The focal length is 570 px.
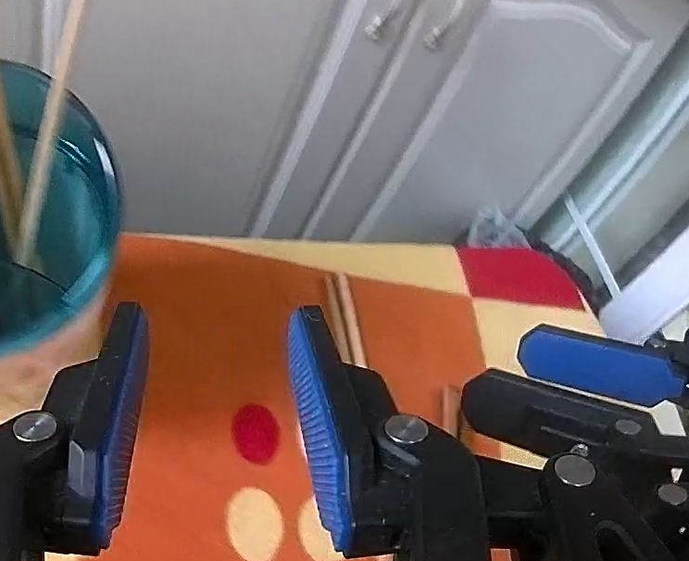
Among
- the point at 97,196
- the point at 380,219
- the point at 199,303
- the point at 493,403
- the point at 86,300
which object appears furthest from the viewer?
the point at 380,219

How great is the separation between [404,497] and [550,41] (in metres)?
0.665

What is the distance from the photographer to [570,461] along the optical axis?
0.269ft

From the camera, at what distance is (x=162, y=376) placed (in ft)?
1.006

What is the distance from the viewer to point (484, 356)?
15.95 inches

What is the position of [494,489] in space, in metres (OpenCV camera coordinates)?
(0.024, 0.032, 0.081)

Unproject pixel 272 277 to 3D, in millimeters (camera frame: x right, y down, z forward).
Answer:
(-47, -2, 371)

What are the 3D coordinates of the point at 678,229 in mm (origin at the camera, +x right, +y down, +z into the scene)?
(673, -69, 997)

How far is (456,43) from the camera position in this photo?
58.3 cm

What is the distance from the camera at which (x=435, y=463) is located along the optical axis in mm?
80

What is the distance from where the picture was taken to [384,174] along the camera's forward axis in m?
0.752

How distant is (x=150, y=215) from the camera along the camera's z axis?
698 millimetres

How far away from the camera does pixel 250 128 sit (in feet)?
2.008

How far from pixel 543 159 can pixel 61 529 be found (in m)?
0.863

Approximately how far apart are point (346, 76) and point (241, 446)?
42.2 cm

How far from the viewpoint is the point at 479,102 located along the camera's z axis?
67.9 centimetres

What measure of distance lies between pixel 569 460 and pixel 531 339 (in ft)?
0.361

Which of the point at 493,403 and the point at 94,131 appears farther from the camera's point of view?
the point at 94,131

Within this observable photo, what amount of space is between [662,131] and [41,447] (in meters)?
0.934

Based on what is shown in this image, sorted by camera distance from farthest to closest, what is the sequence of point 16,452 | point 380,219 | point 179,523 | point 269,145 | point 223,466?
point 380,219 > point 269,145 > point 223,466 > point 179,523 > point 16,452

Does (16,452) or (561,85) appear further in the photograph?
(561,85)

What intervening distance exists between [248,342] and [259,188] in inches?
15.84
